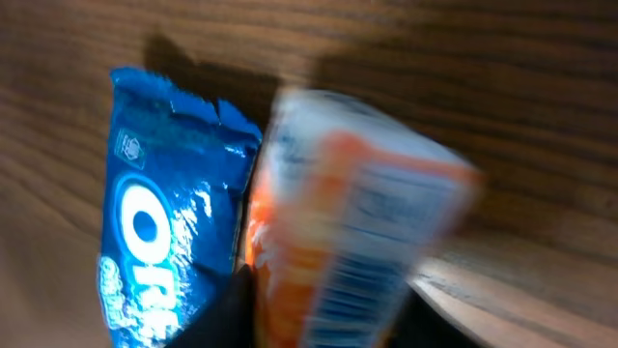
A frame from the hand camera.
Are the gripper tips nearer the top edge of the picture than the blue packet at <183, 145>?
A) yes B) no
B) no
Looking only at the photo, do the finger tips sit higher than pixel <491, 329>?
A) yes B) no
A) yes
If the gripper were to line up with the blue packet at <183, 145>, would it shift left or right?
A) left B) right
A) left
